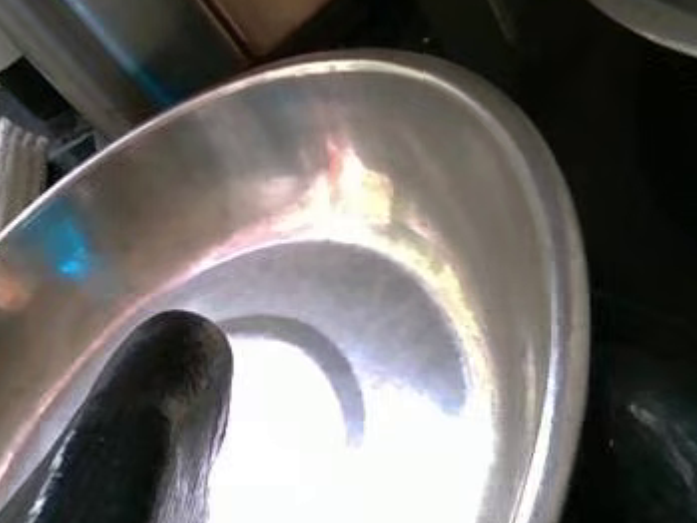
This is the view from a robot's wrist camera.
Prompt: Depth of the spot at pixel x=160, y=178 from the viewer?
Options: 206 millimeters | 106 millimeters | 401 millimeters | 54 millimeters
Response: 206 millimeters

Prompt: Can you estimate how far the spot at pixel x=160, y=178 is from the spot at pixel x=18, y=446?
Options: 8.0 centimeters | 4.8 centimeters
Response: 8.0 centimeters

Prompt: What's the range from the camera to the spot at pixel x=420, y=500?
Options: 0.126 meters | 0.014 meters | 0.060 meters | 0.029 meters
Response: 0.126 meters

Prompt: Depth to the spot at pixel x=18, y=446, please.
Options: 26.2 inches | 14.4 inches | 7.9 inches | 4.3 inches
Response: 7.9 inches

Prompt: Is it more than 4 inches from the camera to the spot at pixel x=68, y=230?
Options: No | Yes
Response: Yes

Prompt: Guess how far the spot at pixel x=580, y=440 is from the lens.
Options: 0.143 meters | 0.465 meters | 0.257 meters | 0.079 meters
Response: 0.079 meters

